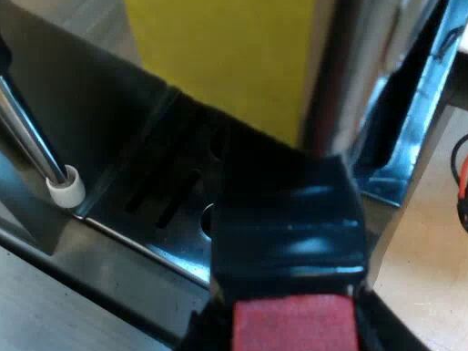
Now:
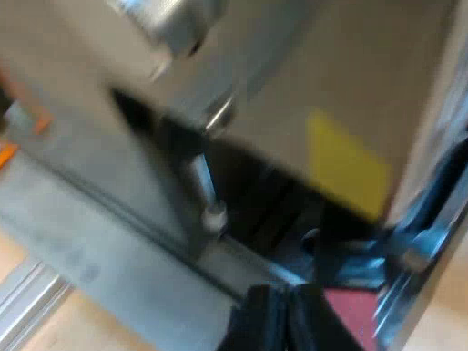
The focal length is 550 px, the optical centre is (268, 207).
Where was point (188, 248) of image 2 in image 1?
[33, 242]
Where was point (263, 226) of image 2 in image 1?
[145, 203]
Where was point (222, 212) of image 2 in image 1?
[73, 185]
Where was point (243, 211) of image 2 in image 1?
[116, 185]
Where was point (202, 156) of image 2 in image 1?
[1, 83]
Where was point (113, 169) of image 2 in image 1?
out of view
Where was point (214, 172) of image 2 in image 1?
[52, 123]
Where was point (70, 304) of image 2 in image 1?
out of view
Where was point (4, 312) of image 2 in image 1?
out of view
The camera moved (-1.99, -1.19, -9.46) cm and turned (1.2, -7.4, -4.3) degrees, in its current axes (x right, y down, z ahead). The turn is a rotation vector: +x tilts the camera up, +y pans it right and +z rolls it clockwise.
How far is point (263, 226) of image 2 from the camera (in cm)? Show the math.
In image 1: (145, 203)
Lens distortion: small
With the camera's turn undone = (145, 203) rotated by (-1.2, 7.4, 4.3) degrees = (218, 208)
Parallax in x = 218 - 263 = -45 px
Pixels from centre = 218 - 268 = -50 px
Depth = (focal length * move right - pixels from centre * move ahead) / parallax = (550 * (-1.99) - (-50) * (-9.46)) / (-45) = (-1094.5 - 473) / (-45) = -1567.5 / (-45) = 34.8 cm
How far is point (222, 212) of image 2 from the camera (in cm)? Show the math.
In image 1: (73, 185)
Lens distortion: small
With the camera's turn undone = (73, 185) rotated by (-1.2, 7.4, 4.3) degrees = (152, 186)
Parallax in x = 152 - 222 = -70 px
Pixels from centre = 152 - 268 = -116 px
Depth = (focal length * move right - pixels from centre * move ahead) / parallax = (550 * (-1.99) - (-116) * (-9.46)) / (-70) = (-1094.5 - 1097.36) / (-70) = -2191.86 / (-70) = 31.3 cm
